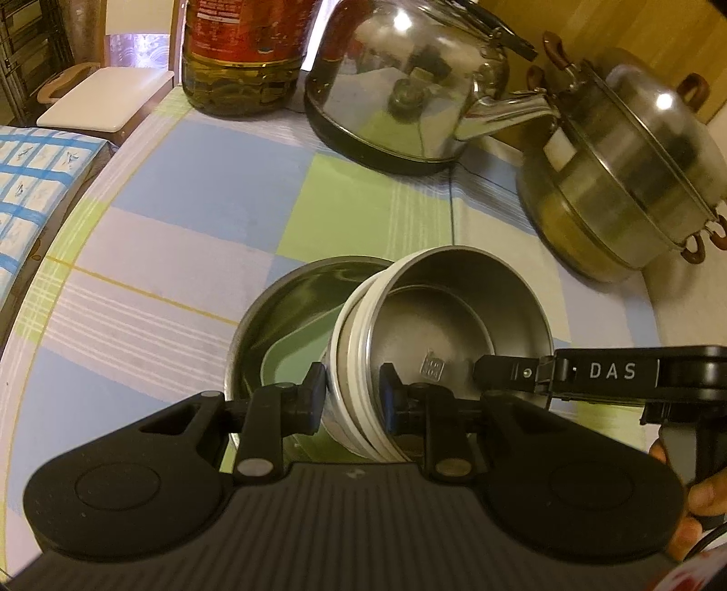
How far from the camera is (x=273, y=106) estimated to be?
14.50 inches

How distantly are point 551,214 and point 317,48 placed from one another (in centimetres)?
36.7

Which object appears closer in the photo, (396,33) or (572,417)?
(396,33)

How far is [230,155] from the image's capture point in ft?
1.083

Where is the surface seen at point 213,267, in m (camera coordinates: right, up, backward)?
(-0.119, 0.017, -0.268)

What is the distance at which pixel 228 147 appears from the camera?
0.335m

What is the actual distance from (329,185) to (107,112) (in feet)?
3.008

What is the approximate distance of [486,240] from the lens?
381mm

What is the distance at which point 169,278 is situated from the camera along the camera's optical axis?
0.251 metres

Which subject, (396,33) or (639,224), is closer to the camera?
(396,33)

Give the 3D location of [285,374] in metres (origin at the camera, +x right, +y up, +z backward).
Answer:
(-0.052, -0.064, -0.245)

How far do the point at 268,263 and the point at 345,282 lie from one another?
71 mm

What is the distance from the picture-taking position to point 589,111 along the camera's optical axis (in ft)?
0.926

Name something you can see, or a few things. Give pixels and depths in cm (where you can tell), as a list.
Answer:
- stool (105, 96): 75.2 cm
- wide steel dish (281, 308): 24.4 cm
- green plate (291, 363): 25.0 cm
- steel kettle (400, 91): 30.6 cm
- oil bottle (241, 53): 27.9 cm
- lidded steamer pot (636, 171)

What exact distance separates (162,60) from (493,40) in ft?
5.174

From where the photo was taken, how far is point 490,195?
0.427 metres

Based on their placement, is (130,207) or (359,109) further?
(359,109)

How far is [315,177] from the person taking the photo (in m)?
0.350
